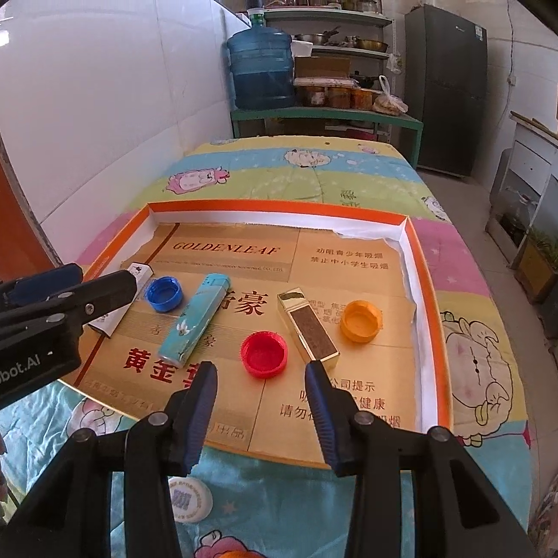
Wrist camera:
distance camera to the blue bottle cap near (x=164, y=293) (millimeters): 216
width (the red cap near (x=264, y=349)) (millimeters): 31
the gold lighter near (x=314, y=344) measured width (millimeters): 21
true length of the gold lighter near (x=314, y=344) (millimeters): 64
